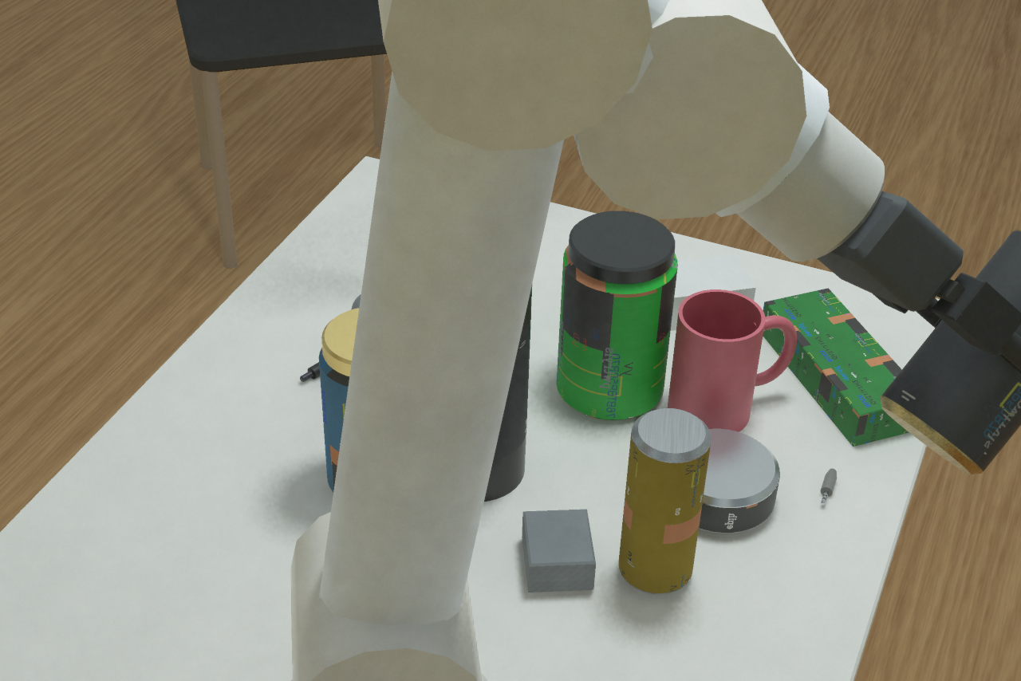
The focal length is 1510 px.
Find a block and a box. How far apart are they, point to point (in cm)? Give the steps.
Block: pixel (558, 550), depth ≈ 105.9 cm
Box: pixel (837, 364), depth ≈ 122.3 cm
Offset in the image plane ≈ 26.4 cm
Depth offset = 122.3 - 105.9 = 16.4 cm
Straight-line distance = sqrt(offset in the image plane^2 + depth offset^2) = sqrt(26.4^2 + 16.4^2) = 31.1 cm
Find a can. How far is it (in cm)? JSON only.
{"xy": [738, 483], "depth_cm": 110.8}
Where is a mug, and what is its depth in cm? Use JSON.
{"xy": [722, 364], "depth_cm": 115.3}
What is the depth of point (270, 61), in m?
2.727
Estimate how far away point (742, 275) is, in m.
1.313
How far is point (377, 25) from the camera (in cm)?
280.9
